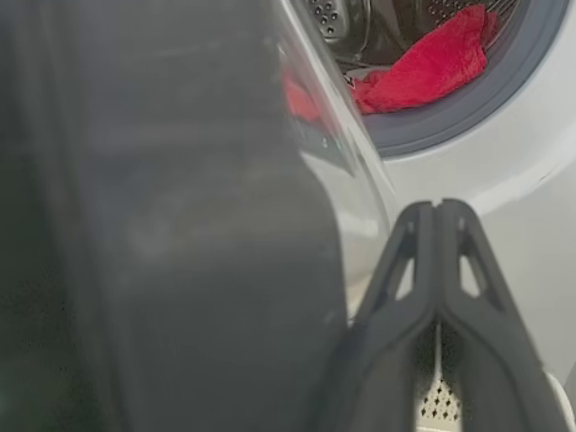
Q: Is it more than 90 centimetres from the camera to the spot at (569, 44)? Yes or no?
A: no
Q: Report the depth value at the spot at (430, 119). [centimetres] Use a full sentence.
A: The z-distance from the camera to the spot at (430, 119) is 47.7 centimetres.
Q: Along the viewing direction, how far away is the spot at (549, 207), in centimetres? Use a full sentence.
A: The distance between the lens and the spot at (549, 207) is 49.4 centimetres.
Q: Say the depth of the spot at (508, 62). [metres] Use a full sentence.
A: In camera coordinates, the spot at (508, 62) has a depth of 0.427 metres.
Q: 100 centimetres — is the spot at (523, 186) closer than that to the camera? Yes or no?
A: yes
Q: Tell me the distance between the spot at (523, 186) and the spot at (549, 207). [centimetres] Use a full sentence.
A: In the real scene, the spot at (523, 186) and the spot at (549, 207) are separated by 3.4 centimetres, point to point.
